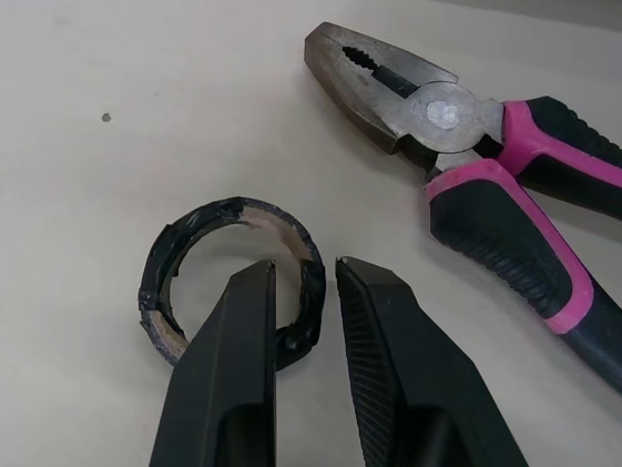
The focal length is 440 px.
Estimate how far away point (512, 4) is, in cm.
13.6
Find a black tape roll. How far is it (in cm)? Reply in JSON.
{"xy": [295, 341], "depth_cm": 9.7}
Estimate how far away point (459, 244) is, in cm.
10.7
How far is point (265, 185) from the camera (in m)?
0.123
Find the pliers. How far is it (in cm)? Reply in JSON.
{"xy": [478, 146], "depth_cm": 11.4}
